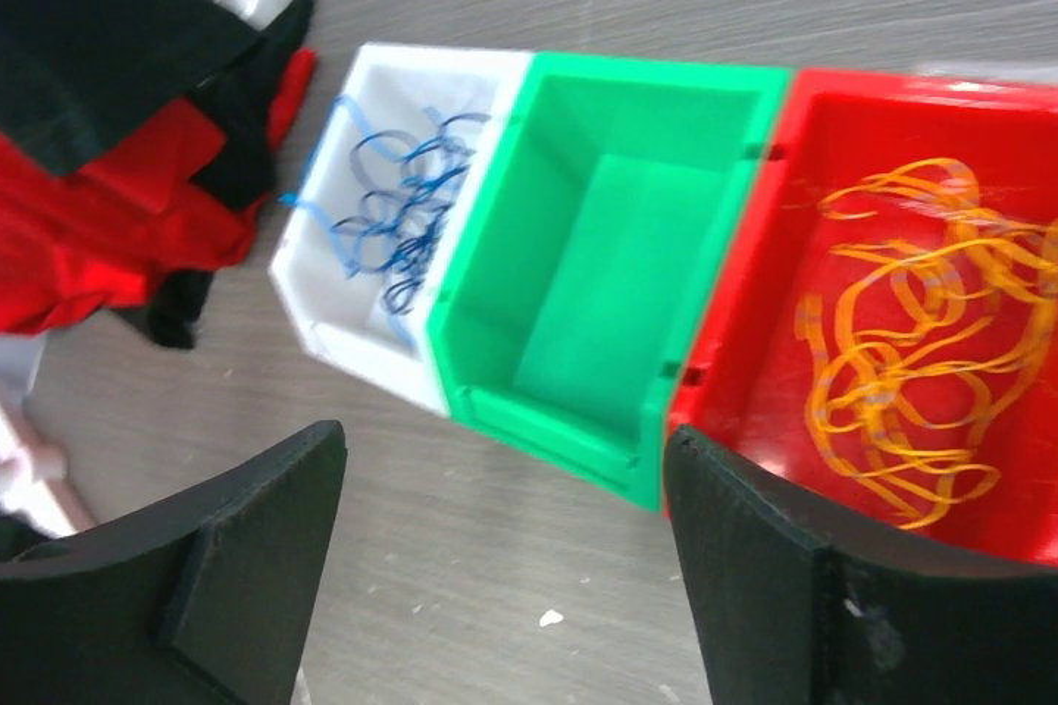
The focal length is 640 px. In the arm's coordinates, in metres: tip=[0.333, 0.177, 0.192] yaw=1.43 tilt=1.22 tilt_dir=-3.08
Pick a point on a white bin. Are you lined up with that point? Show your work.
White bin: at (404, 80)
Where the gripper would land if it went straight down: (687, 495)
Offset right in the picture ≈ -0.120 m
Offset up in the picture ≈ 0.227 m
Picture right, in the arm's axes = (cos(yaw), sin(yaw)) = (cos(1.43), sin(1.43)) = (0.140, 0.990)
Picture up, in the arm's axes = (-sin(yaw), cos(yaw)) = (-0.990, 0.140)
Move = offset right * picture right + offset up * picture up = -0.120 * (0.140, 0.990) + 0.227 * (-0.990, 0.140) = (-0.242, -0.087) m
New position = tip + move = (0.333, 0.177) + (-0.242, -0.087) = (0.091, 0.090) m
Distance to move = sqrt((-0.242)^2 + (-0.087)^2) = 0.257 m
Lined up (within 0.02 m)? 0.257 >= 0.02, so no
